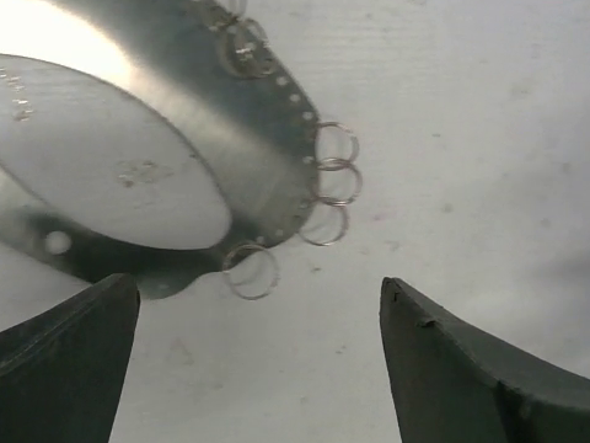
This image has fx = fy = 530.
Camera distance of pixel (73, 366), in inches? 4.0
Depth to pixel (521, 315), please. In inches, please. 12.7
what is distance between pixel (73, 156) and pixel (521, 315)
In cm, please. 26.6
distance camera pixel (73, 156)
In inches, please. 7.6
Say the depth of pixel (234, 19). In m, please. 0.212
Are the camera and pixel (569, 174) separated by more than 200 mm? Yes.
